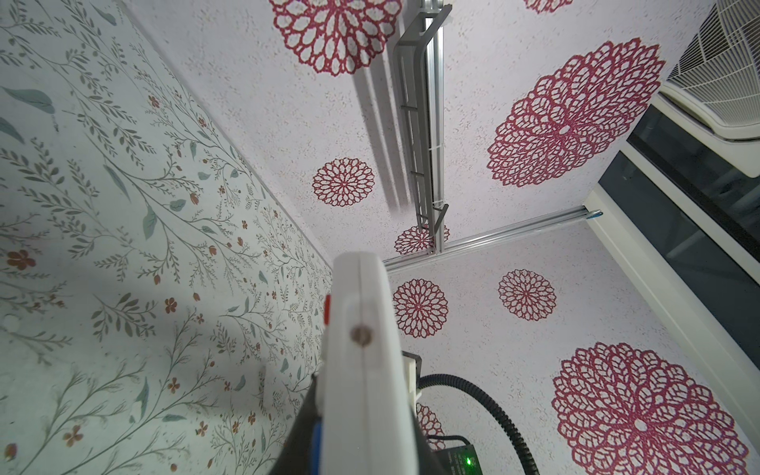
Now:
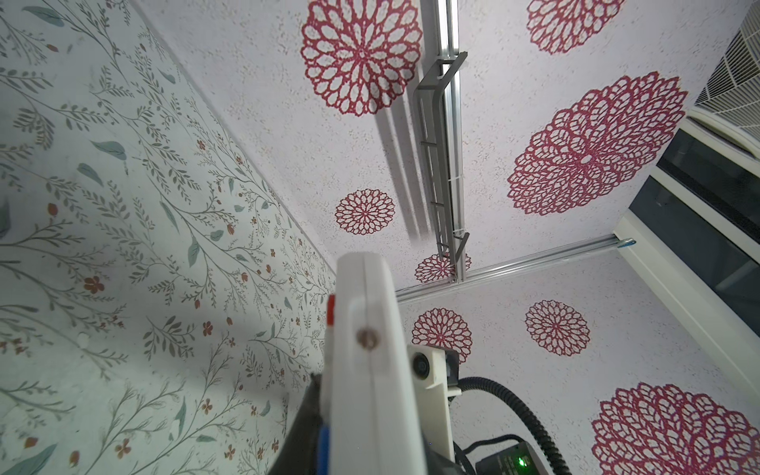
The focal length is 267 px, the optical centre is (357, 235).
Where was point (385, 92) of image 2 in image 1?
[363, 48]
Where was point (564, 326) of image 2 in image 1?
[533, 293]
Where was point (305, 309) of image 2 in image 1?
[282, 282]
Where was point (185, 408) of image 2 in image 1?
[147, 389]
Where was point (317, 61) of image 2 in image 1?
[287, 8]
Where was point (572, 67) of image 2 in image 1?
[558, 29]
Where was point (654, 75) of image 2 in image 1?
[636, 42]
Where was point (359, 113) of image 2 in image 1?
[335, 72]
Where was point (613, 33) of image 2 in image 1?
out of view
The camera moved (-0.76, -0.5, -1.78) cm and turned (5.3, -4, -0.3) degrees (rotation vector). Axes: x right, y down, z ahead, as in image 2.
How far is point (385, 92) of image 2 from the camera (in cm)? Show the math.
In image 1: (363, 48)
Lens distortion: small, but non-square pixels can throw off triangulation
Depth: about 51.6 cm
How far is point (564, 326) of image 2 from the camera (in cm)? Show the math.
In image 1: (533, 293)
Lens distortion: small
Without the rotation = (533, 293) rotated by (-5.3, 4, 0.3) degrees = (566, 324)
Disparity in x = 566 - 564 = 2 px, too small to triangulate
Depth: about 85.2 cm
